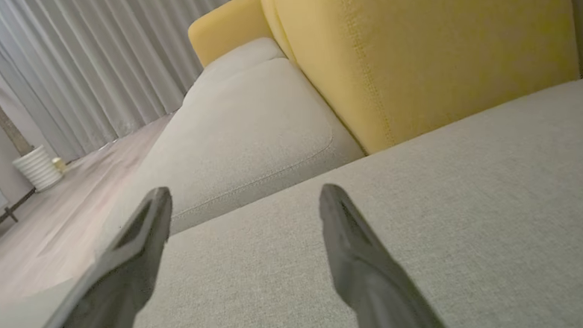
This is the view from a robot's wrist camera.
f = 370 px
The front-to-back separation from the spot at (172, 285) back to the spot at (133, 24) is 122.3 inches.
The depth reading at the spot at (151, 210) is 3.7 inches.
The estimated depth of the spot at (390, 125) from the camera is 23.0 inches.
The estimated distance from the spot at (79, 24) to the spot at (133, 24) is 21.8 inches.
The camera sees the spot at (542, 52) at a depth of 21.4 inches.
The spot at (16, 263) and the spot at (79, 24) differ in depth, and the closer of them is the spot at (16, 263).
